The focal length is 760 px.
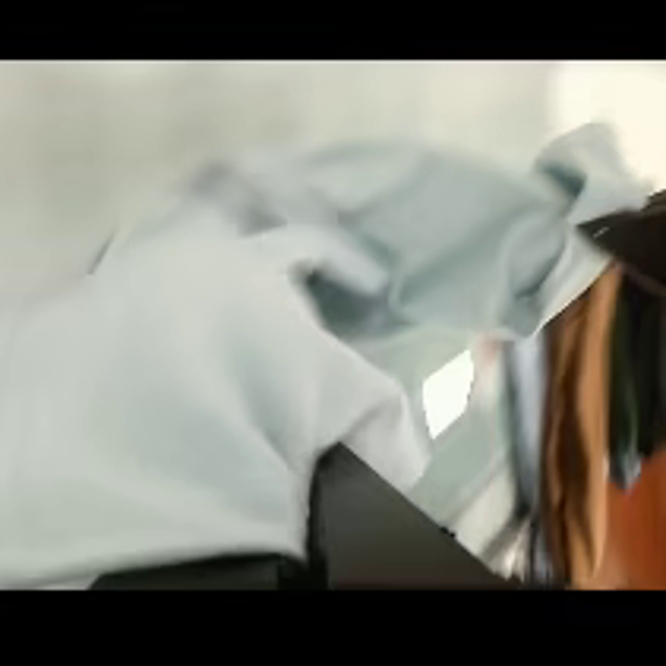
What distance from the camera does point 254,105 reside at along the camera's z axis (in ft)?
1.430

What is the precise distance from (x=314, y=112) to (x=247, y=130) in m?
0.067

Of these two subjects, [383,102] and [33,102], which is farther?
[383,102]

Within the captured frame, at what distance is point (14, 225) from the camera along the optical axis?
0.325m

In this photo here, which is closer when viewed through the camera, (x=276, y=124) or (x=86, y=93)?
(x=86, y=93)

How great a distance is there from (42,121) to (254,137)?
0.141 meters

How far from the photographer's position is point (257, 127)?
0.441 m

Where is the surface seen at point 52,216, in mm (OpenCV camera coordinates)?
(-127, -53, 339)

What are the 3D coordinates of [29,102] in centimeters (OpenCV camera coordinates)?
(-12.8, -9.8, 31.9)

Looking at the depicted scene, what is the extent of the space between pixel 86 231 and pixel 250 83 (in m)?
0.139

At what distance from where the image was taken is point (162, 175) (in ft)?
1.274

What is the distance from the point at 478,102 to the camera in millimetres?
605

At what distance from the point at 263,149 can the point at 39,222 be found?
15.6 cm

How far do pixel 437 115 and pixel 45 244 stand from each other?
13.33 inches

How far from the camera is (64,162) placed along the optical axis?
0.339 meters

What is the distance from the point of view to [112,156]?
360 mm

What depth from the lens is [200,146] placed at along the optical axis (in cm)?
40.6

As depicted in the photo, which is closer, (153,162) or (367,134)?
(153,162)

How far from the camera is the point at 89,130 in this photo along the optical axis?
1.138 feet

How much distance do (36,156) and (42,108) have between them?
0.067ft

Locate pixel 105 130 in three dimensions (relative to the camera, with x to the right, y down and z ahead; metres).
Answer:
(-0.107, -0.095, 0.354)
